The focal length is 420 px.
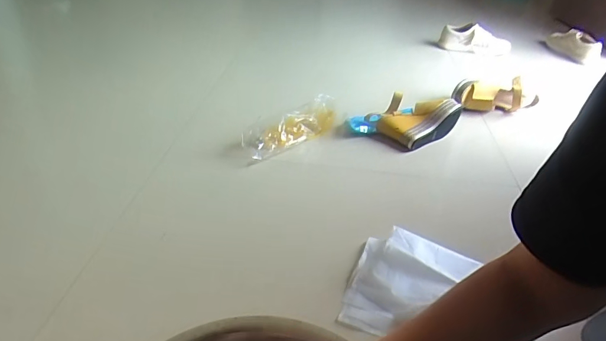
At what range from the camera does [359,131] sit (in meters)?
1.113

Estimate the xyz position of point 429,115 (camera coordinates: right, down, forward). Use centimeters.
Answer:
(33.0, -14.3, 109.5)

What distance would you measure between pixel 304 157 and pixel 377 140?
8.42 inches

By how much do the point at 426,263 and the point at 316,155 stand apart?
1.466ft

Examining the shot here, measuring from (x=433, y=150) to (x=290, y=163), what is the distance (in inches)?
15.50

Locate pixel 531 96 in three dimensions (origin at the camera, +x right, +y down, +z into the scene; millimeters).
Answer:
(698, -226, 1275)

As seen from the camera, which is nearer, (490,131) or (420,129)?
(420,129)

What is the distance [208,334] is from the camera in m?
0.480

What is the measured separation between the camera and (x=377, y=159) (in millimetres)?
1072

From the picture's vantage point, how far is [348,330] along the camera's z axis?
624 mm

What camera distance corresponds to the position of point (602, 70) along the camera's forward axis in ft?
5.312

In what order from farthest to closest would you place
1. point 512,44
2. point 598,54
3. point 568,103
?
point 512,44 → point 598,54 → point 568,103

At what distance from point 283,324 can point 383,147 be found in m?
0.687

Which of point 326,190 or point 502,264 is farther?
point 326,190

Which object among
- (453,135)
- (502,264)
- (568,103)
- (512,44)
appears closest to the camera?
(502,264)

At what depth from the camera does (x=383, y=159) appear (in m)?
1.072

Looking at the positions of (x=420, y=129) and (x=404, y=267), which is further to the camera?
(x=420, y=129)

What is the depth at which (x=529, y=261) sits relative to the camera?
0.376 metres

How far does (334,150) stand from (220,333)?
68.4 cm

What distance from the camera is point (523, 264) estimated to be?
377 millimetres

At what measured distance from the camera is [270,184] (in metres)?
1.048

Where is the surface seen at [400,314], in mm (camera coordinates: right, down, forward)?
(149, 220, 641)

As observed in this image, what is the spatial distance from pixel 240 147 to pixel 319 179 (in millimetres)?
209
